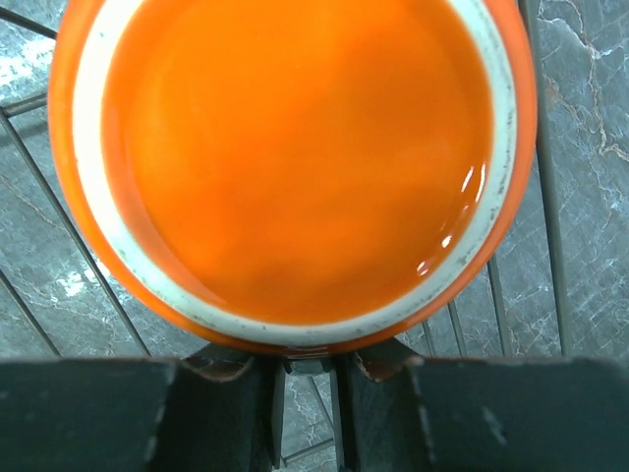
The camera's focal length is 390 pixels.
Which one is more in the foreground, the spot at pixel column 176, row 338 or the spot at pixel column 149, row 133? -> Closer: the spot at pixel column 149, row 133
the depth at the spot at pixel column 339, row 213? -> Estimated at 7.3 cm.
Relative to the camera, is the spot at pixel column 304, row 119 nearer than the spot at pixel column 264, row 453? (Y/N) -> Y.
If I'm looking through this camera, how far away is the spot at pixel column 73, row 182? -> It's roughly 6.7 cm from the lens.
What distance is the spot at pixel column 253, row 181 from the camera at? -> Its depth is about 7.2 cm.
Next, the distance between the spot at pixel column 176, row 338 and the spot at pixel column 304, row 119. -> It comes to 15.2 cm.
